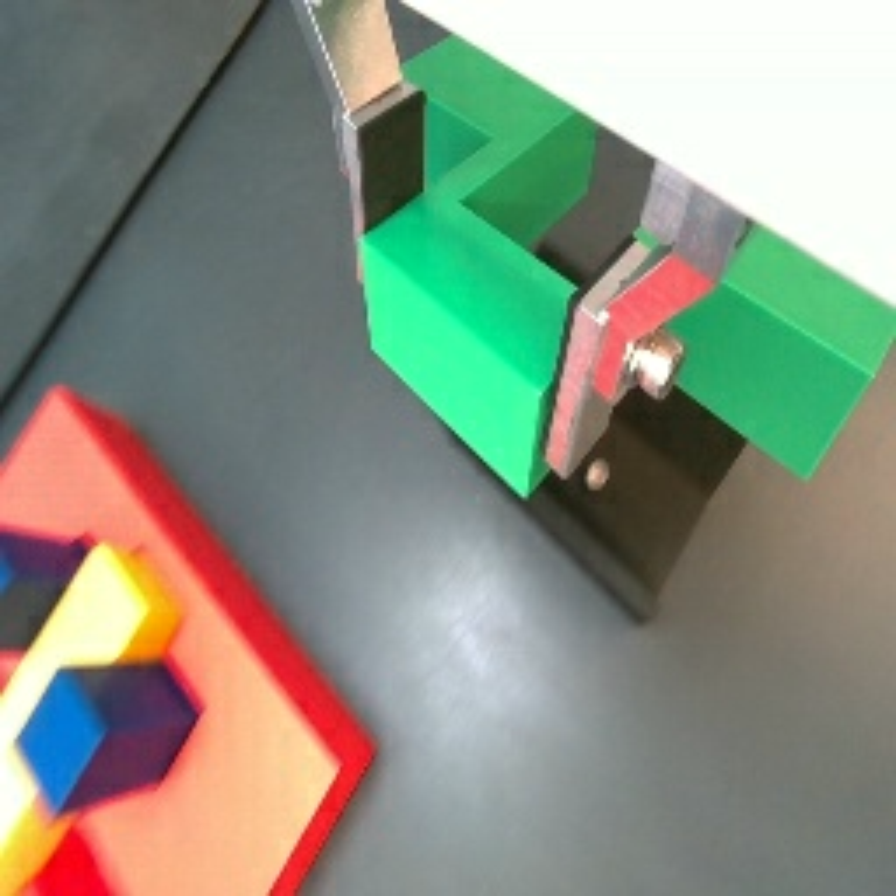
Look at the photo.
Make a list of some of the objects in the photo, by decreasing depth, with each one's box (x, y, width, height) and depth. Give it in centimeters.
red board: [0, 388, 374, 508], 24.1 cm
yellow block: [0, 546, 178, 350], 24.0 cm
blue block: [18, 665, 182, 151], 20.0 cm

